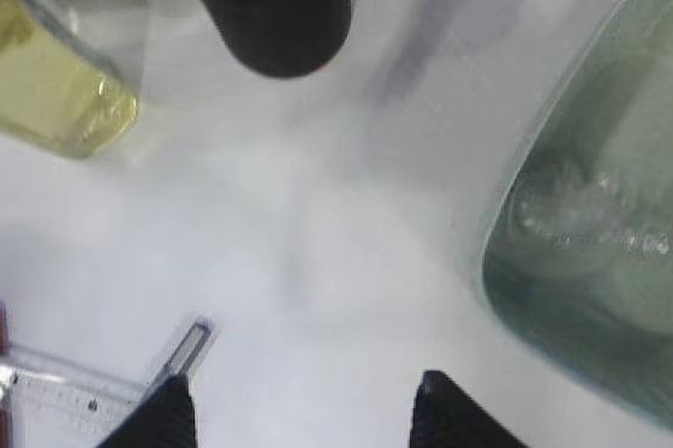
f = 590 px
teleop check: sideways distance from claw to the plastic sheet at pixel (x=579, y=216)?
[A] 15.9 centimeters left
[B] 15.9 centimeters right
-> B
how do i move the hand so it points straight at the bottle at pixel (x=28, y=84), left/right and up/down
[A] 12.0 centimeters right, then 3.6 centimeters up
[B] 12.0 centimeters right, then 3.6 centimeters down
[C] 12.0 centimeters left, then 3.6 centimeters down
[D] 12.0 centimeters left, then 3.6 centimeters up
-> D
How far ahead, along the approach direction, is the basket at pixel (x=603, y=240) from the gripper fingers?
[A] 10.2 centimeters
[B] 20.1 centimeters
[C] 78.0 centimeters
[D] 39.6 centimeters
-> B
Tell me the sideways distance I'd have to cover to line up with the basket at pixel (x=603, y=240).
[A] 17.2 centimeters right
[B] 17.2 centimeters left
-> A
